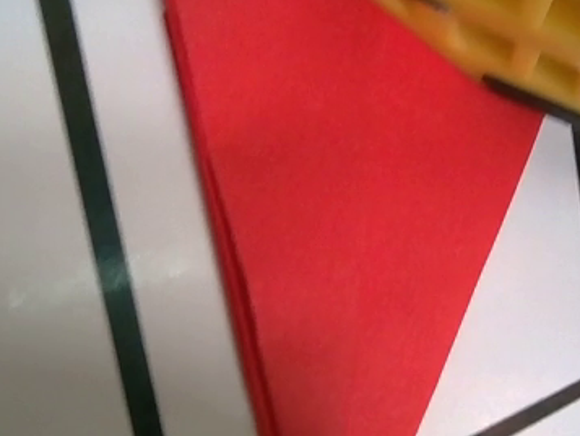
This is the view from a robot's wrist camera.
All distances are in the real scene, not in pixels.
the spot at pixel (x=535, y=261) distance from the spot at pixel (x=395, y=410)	0.044 m.
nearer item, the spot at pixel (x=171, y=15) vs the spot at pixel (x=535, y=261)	The spot at pixel (x=171, y=15).
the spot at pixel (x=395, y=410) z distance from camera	0.100 m.
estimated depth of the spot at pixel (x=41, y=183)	0.077 m.
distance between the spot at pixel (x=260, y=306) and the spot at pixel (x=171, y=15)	0.040 m.
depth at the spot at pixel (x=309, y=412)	0.092 m.
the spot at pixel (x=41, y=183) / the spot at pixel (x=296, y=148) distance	0.035 m.
